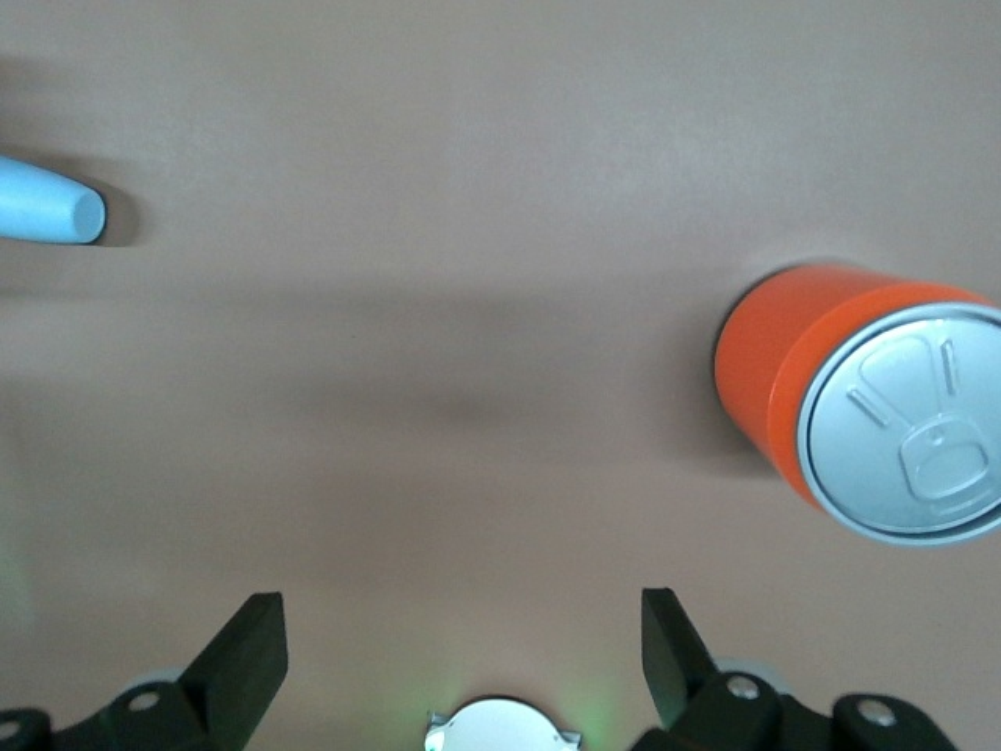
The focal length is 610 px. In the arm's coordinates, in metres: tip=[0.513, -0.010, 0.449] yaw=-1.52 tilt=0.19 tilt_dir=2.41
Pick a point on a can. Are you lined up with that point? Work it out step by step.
Can: pixel (861, 374)
Where the gripper would land: (550, 324)
Gap right in the image ≈ 0.208 m
Gap up in the image ≈ 0.002 m
Image right, in the arm's axes = (cos(yaw), sin(yaw)) = (cos(-1.52), sin(-1.52)) = (0.051, -0.999)
Image up, in the arm's axes = (-sin(yaw), cos(yaw)) = (0.999, 0.051)
Move = gap right * image right + gap up * image up = 0.208 * (0.051, -0.999) + 0.002 * (0.999, 0.051) = (0.013, -0.208) m
New position = tip + move = (0.513, -0.010) + (0.013, -0.208) = (0.526, -0.218) m
Distance to move = sqrt(0.013^2 + (-0.208)^2) = 0.208 m
Lined up (within 0.02 m)? 0.208 >= 0.02, so no
